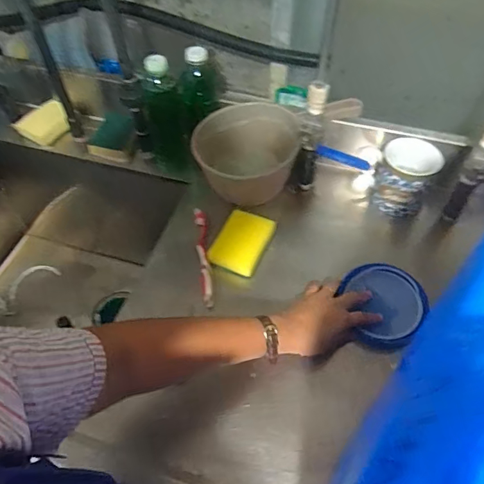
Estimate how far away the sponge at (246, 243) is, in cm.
70.1
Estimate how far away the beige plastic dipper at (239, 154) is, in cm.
75.9
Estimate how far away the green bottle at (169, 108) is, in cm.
77.5
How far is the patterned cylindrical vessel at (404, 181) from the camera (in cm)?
72.6
